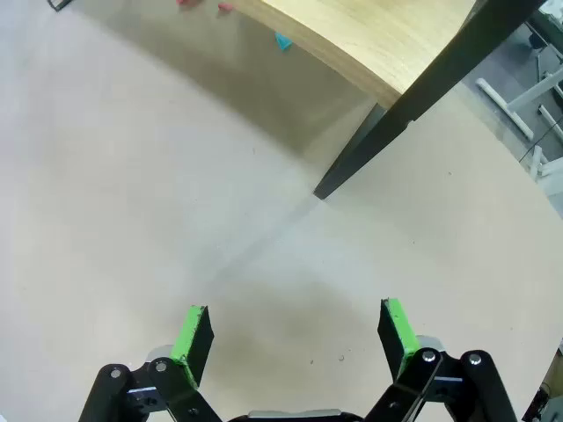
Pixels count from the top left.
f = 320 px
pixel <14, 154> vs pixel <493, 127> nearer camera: pixel <14, 154>
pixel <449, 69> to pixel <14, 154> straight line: 36 centimeters
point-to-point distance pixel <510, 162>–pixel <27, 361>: 57 centimeters
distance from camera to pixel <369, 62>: 11 centimeters
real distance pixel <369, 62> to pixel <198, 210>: 19 centimeters
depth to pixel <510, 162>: 31 centimeters
